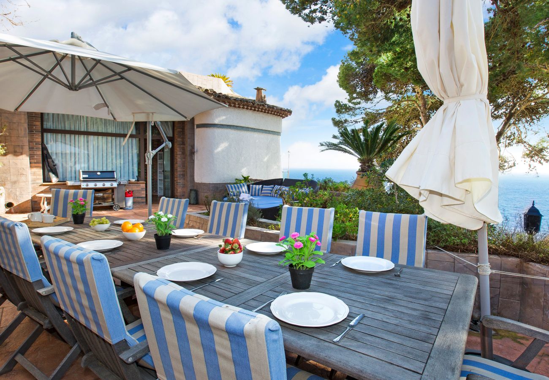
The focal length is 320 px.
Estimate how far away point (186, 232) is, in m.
3.058
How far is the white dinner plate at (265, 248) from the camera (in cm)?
252.0
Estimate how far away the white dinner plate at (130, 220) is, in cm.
345.9
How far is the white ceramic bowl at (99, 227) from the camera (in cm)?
317.0
